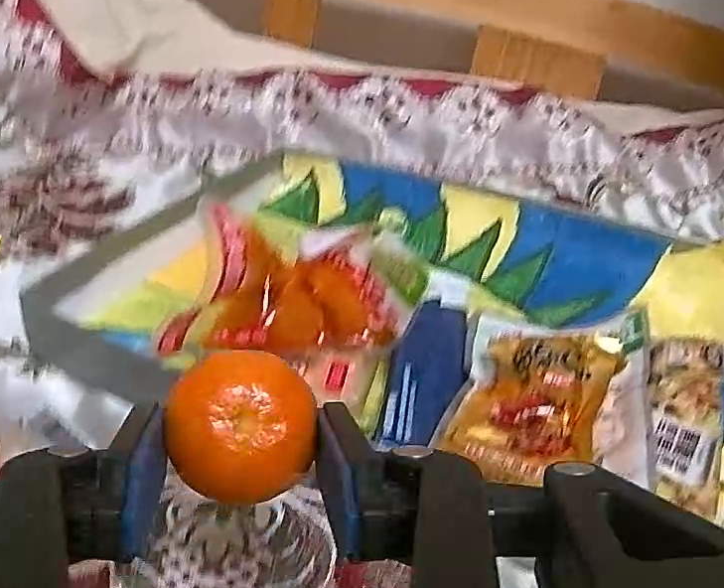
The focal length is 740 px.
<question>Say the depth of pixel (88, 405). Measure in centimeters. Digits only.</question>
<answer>32.2</answer>
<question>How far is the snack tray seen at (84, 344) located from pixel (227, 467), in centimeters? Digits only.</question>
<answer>21.4</answer>
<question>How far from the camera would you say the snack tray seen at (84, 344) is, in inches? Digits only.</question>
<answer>12.8</answer>
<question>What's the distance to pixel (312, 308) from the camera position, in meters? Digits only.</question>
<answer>0.323</answer>
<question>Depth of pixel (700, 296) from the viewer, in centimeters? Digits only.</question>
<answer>41.4</answer>
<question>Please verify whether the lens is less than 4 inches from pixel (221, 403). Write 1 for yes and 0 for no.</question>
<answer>0</answer>
